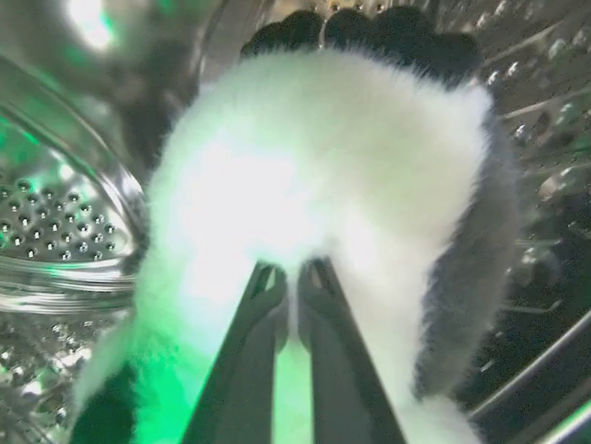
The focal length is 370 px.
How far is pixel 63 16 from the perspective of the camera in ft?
0.823

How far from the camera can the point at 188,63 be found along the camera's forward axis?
297mm

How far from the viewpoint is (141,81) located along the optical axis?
294mm

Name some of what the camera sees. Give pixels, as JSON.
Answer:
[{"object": "plush toy", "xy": [317, 169]}]

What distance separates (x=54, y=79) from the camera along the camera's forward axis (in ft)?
0.904

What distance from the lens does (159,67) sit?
291 millimetres

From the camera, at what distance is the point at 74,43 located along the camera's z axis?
0.868ft
